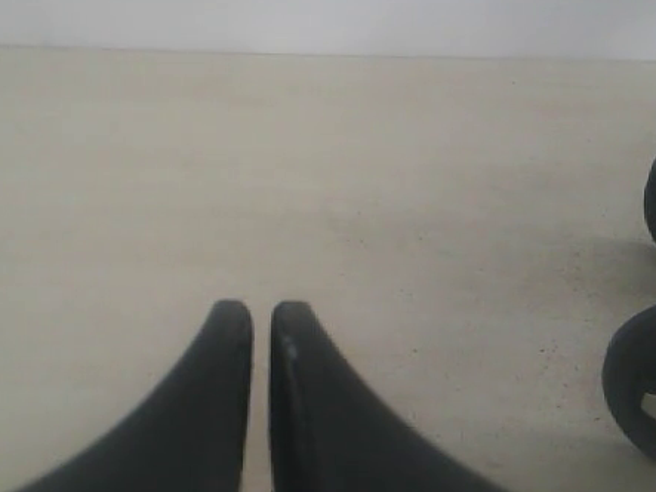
Distance of the point at column 86, row 471 from the lens? -> 7.2 cm
Distance of the point at column 350, row 427 from the lens? -> 8.5 cm
Distance of the point at column 125, row 322 from the lens? -> 38.1 cm
Distance of the point at column 625, row 185 from the lens? -> 50.1 cm
Distance of the point at column 265, row 89 from the lens? -> 60.2 cm
Distance of the point at column 446, row 68 from the lens? -> 64.3 cm
Depth reading at the point at column 631, row 202? -> 48.5 cm
Report the point-to-point distance between the point at column 125, row 322 and the point at column 265, row 89. -> 28.5 cm
